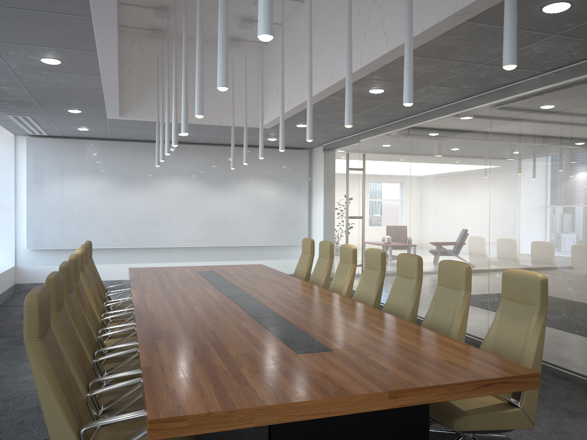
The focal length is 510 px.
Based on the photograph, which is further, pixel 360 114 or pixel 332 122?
pixel 332 122

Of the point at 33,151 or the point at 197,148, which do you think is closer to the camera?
the point at 33,151

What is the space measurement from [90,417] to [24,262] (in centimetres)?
937

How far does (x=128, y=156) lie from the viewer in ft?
38.8

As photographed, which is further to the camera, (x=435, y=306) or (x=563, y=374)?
(x=563, y=374)

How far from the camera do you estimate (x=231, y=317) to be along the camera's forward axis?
15.1 ft

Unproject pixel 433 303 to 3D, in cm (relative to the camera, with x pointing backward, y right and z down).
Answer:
(-499, 138, 82)

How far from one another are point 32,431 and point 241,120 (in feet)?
21.6

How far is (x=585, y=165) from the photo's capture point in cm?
548

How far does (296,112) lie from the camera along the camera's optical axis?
330 inches

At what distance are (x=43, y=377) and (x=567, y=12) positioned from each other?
4.61m

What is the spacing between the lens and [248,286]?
6.54 meters

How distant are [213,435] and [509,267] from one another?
4323 millimetres

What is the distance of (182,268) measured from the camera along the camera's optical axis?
8482 mm

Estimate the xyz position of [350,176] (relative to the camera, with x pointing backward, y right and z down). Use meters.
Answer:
(-11.09, 1.24, -0.94)

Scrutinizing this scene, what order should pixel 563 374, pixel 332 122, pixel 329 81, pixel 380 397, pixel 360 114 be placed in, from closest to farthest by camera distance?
pixel 380 397 < pixel 563 374 < pixel 329 81 < pixel 360 114 < pixel 332 122

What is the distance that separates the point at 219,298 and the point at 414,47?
3.33 m

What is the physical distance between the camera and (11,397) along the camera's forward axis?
5026 mm

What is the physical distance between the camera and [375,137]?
9.99 meters

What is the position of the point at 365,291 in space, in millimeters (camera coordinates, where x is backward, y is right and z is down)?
(-6324, 895, 895)

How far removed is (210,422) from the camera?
2.45 meters

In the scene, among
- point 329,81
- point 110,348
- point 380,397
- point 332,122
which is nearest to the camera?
point 380,397

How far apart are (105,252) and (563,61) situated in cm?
1006
